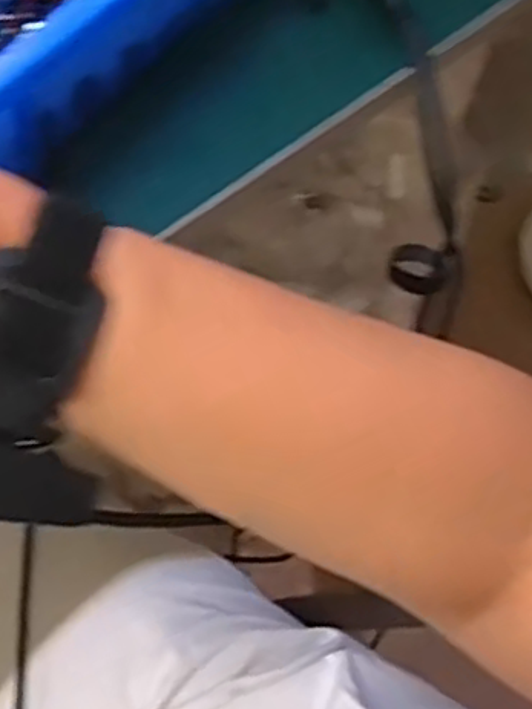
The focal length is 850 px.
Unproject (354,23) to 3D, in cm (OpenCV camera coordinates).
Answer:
(4.5, -17.1, 43.2)

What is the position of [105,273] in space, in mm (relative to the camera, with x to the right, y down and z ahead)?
(-44, -23, 230)

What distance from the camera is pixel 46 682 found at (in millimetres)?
462

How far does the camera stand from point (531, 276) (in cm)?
128.0

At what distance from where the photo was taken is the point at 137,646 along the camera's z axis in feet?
1.53

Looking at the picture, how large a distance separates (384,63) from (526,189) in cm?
89.3

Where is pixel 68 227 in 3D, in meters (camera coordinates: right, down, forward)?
(-0.055, -0.035, 0.228)

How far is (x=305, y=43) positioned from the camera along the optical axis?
16.95 inches

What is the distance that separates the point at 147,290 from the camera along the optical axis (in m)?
0.23

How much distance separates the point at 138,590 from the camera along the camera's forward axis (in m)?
0.48

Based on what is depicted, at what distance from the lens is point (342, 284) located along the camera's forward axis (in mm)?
633

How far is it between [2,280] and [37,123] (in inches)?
5.12

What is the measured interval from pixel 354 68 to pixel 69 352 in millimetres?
268

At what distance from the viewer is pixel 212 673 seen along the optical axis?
46.7 centimetres

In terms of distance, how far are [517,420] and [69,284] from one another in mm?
133

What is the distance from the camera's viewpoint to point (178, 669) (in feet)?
1.51

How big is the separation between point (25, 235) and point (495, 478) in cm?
14.6
